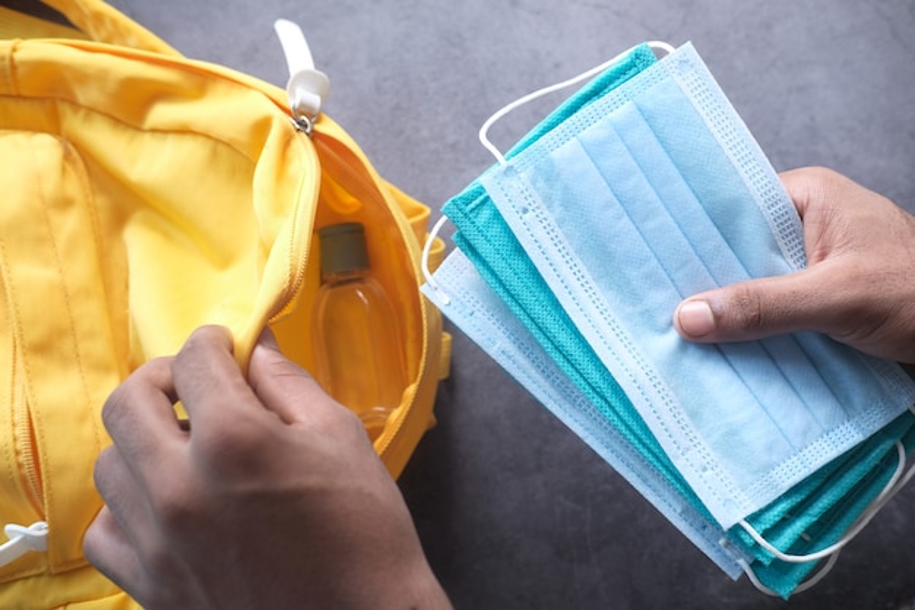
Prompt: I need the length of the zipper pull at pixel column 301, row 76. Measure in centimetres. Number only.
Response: 4.7

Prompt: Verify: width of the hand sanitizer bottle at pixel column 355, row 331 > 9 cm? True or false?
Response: False

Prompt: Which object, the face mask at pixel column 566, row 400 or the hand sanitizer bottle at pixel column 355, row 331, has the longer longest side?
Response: face mask

